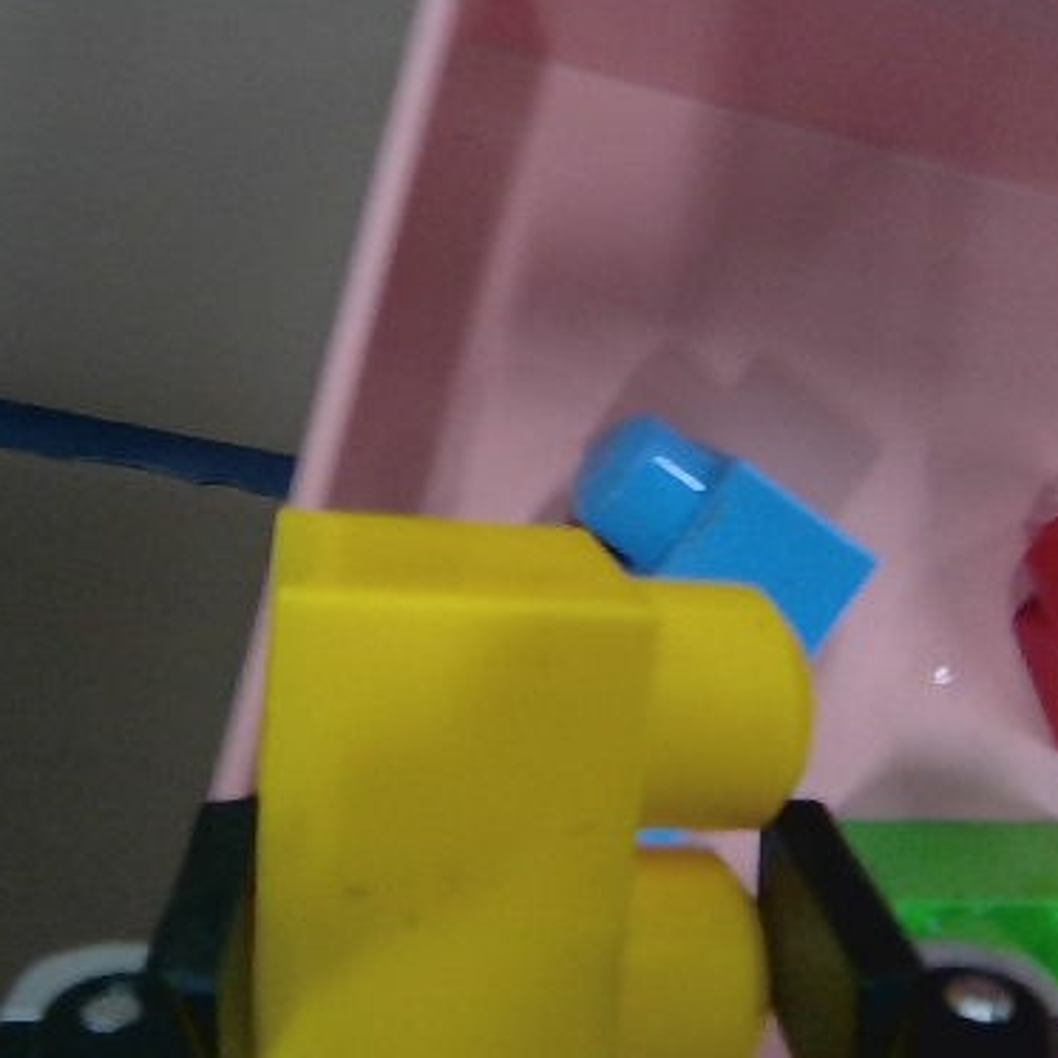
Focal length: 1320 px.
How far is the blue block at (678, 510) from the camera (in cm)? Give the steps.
True size ~ 6.0 cm
Opposite edges: (585, 464), (851, 598)
Size in the image = sqrt((851 - 585)**2 + (598 - 464)**2) = 298 px
Depth = focal length * true size / size in the image = 1320 * 6.0 / 298 = 26.6 cm
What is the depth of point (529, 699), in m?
0.128
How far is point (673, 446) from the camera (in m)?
0.268
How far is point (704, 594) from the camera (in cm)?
14.7
